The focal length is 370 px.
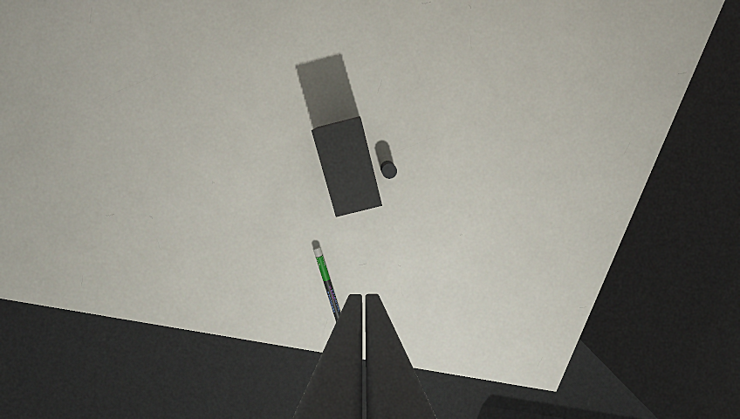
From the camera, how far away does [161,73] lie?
0.420 metres

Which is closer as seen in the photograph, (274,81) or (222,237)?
(274,81)

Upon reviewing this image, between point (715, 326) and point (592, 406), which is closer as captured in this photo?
point (715, 326)

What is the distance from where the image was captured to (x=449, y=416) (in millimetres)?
1650

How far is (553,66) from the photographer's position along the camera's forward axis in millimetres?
438

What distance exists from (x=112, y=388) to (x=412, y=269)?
5.471 ft

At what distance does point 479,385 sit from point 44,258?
1.614m

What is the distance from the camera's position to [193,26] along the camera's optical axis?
1.342 feet

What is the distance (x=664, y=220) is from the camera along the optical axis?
639 mm

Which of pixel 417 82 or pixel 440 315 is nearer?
pixel 417 82

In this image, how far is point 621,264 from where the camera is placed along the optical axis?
2.330ft

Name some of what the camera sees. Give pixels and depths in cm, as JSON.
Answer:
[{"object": "cap", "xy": [388, 169], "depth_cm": 43.6}, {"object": "block", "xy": [346, 166], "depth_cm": 39.0}, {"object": "pen", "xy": [326, 281], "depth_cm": 48.8}]

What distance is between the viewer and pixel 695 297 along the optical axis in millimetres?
561

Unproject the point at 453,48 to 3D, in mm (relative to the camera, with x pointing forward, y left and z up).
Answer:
(427, -97, 187)

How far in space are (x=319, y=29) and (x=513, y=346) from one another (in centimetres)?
50.1

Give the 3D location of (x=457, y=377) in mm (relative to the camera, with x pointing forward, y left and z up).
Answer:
(1595, -381, -729)

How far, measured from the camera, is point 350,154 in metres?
0.386

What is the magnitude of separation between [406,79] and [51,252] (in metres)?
0.499
